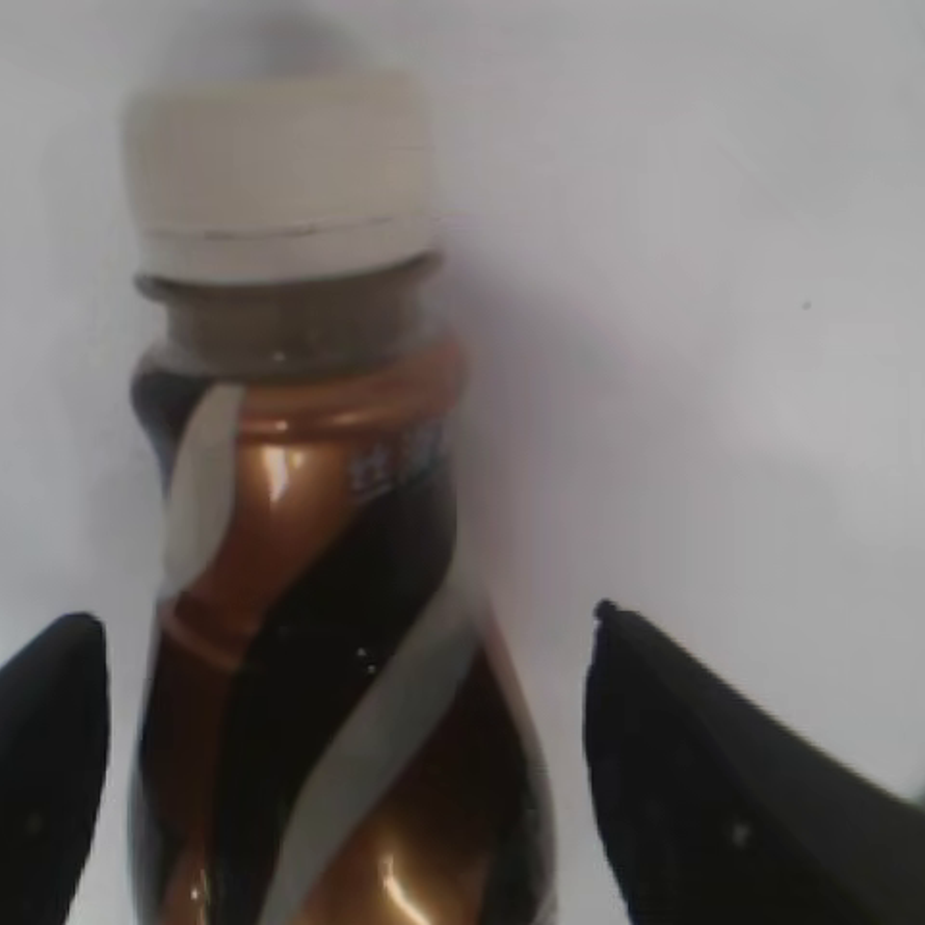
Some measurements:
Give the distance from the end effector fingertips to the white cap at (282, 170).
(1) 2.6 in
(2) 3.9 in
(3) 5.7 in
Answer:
1
